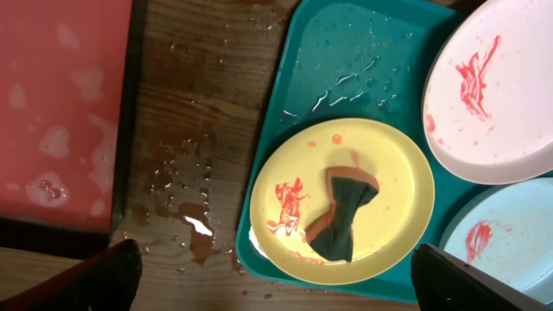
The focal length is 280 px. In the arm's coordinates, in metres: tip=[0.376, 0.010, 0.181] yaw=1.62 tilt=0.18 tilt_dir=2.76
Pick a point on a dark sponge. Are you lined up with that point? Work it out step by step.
Dark sponge: pixel (341, 217)
Spot straight below the gripper: (262, 137)
Error right in the picture ≈ 0.075 m
Error up in the picture ≈ -0.075 m
Picture right, in the arm's axes = (cos(yaw), sin(yaw)) = (cos(1.62), sin(1.62)) = (-0.049, 0.999)
Picture up, in the arm's axes = (-sin(yaw), cos(yaw)) = (-0.999, -0.049)
Move = error right * picture right + error up * picture up = 0.075 * (-0.049, 0.999) + (-0.075) * (-0.999, -0.049) = (0.071, 0.079) m
Target = tip + move = (0.376, 0.010) + (0.071, 0.079) = (0.447, 0.089) m
Length of the move = sqrt(0.071^2 + 0.079^2) = 0.106 m
Lined up (within 0.02 m)? 0.106 >= 0.02, so no
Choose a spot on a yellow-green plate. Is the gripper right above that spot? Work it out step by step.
Yellow-green plate: pixel (380, 155)
Spot straight below the gripper: (262, 137)
Error right in the picture ≈ 0.119 m
Error up in the picture ≈ -0.021 m
Picture right, in the arm's axes = (cos(yaw), sin(yaw)) = (cos(1.62), sin(1.62)) = (-0.049, 0.999)
Picture up, in the arm's axes = (-sin(yaw), cos(yaw)) = (-0.999, -0.049)
Move = error right * picture right + error up * picture up = 0.119 * (-0.049, 0.999) + (-0.021) * (-0.999, -0.049) = (0.015, 0.120) m
Target = tip + move = (0.376, 0.010) + (0.015, 0.120) = (0.391, 0.130) m
Length of the move = sqrt(0.015^2 + 0.120^2) = 0.121 m
Lined up (within 0.02 m)? 0.121 >= 0.02, so no
